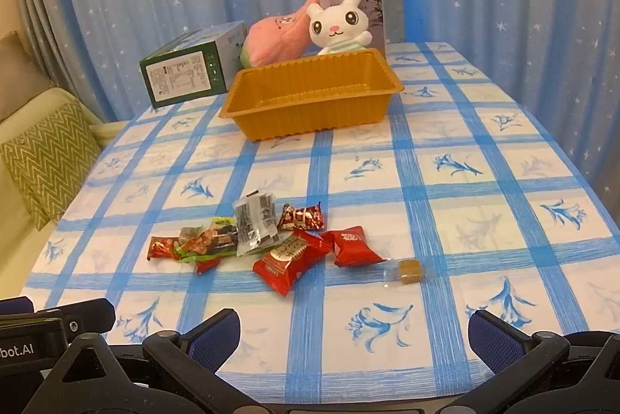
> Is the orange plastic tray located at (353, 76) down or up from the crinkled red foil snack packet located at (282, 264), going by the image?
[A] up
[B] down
A
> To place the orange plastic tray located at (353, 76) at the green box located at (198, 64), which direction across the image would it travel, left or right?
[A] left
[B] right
A
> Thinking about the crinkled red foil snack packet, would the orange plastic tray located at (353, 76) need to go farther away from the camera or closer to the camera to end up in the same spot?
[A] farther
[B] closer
B
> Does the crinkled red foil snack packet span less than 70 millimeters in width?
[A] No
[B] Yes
B
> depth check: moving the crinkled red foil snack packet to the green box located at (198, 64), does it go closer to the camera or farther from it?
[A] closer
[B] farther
B
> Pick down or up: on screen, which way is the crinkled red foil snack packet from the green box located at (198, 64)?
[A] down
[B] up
A
